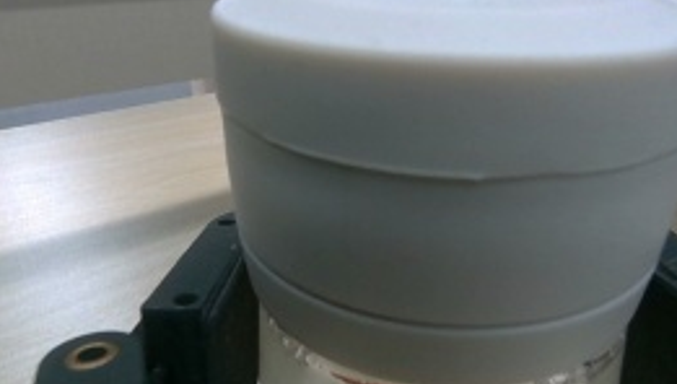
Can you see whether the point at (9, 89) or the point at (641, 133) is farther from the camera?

The point at (9, 89)

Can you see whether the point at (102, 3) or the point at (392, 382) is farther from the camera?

The point at (102, 3)

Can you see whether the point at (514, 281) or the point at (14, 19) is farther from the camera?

The point at (14, 19)

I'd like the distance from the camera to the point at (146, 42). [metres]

1.57 m

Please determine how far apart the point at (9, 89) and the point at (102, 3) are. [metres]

0.31 m

